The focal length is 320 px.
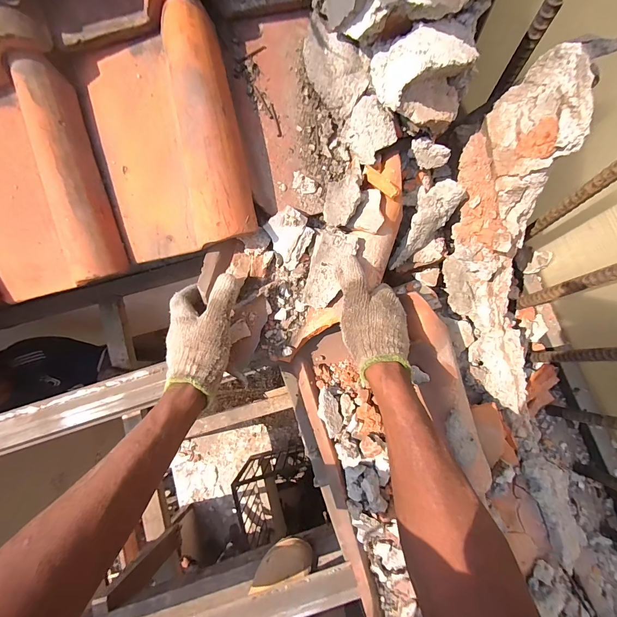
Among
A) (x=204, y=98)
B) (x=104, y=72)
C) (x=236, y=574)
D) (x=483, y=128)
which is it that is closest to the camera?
(x=204, y=98)

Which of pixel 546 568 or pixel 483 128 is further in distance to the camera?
pixel 546 568

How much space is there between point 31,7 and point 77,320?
51.70 inches

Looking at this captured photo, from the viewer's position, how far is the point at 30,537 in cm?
23.1

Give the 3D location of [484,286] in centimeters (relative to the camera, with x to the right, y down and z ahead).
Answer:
(26.6, -3.2, 48.2)

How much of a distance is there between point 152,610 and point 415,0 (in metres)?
1.138

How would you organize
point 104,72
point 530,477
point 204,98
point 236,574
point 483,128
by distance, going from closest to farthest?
1. point 204,98
2. point 104,72
3. point 483,128
4. point 530,477
5. point 236,574

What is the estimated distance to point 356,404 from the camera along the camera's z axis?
45.2cm

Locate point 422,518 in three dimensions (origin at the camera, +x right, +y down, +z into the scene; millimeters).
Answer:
(98, 181, 277)

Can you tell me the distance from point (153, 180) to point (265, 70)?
0.618 ft

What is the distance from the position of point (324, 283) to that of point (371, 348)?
9.7 cm

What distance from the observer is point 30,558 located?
223mm

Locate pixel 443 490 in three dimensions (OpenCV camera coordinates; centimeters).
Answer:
(11.7, 15.8, 27.8)

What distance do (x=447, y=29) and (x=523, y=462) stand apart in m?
0.581

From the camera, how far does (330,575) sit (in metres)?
0.571

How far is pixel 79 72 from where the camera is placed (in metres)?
0.365

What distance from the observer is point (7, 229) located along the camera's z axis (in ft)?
1.287

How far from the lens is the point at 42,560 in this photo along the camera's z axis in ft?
0.735

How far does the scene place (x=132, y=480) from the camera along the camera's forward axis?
0.274 m

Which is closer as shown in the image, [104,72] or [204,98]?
[204,98]

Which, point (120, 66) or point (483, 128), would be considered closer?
point (120, 66)

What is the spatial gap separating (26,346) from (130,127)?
135.5 cm

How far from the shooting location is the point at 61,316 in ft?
4.384
